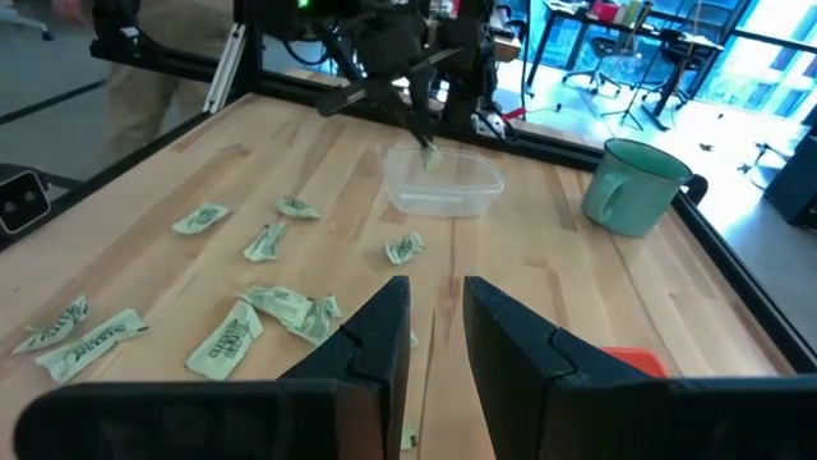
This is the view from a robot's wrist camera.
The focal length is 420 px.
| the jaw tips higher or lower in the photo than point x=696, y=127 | lower |
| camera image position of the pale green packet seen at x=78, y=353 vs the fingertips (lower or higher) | lower |
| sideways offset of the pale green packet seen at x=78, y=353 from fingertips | left: 9.1 in |
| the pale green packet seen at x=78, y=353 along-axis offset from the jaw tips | 5.3 in |
